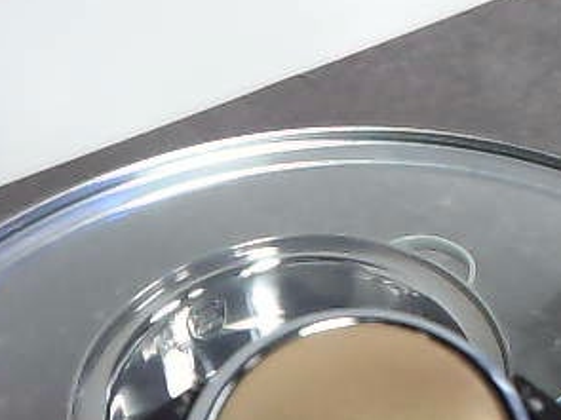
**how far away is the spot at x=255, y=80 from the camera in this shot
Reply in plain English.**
The depth is 99.2 cm.

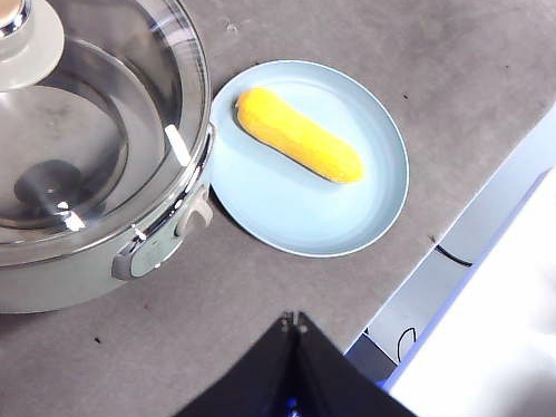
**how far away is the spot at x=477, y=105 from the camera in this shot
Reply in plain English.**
The depth is 57.3 cm.

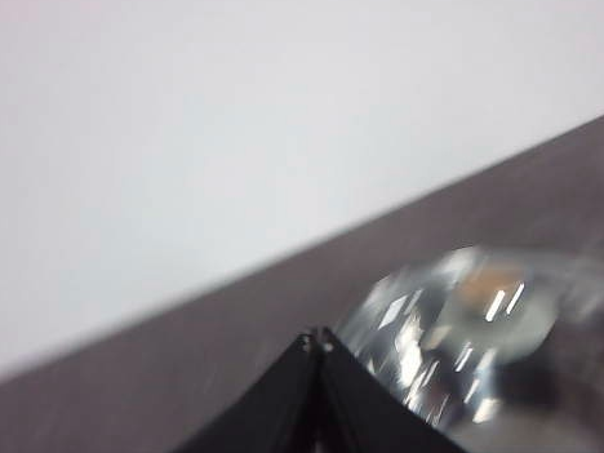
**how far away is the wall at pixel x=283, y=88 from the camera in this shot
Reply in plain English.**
The depth is 79.3 cm.

